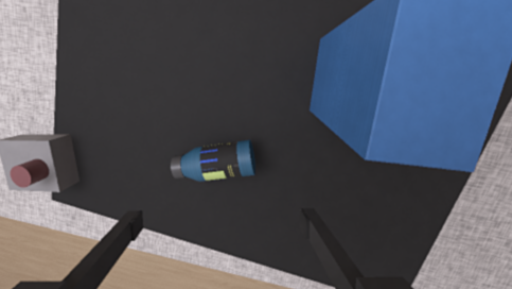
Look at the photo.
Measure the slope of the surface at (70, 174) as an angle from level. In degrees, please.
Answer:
90 deg.
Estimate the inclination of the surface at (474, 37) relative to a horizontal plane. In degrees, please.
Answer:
0 deg.
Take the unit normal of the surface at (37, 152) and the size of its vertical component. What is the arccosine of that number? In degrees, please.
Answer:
0 deg.
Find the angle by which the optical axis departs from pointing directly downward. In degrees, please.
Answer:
16 deg.
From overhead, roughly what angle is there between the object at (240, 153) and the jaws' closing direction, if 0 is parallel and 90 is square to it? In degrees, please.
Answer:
10 deg.
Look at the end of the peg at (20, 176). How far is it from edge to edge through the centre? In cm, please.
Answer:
3.0 cm.
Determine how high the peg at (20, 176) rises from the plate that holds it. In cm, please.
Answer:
2.7 cm.
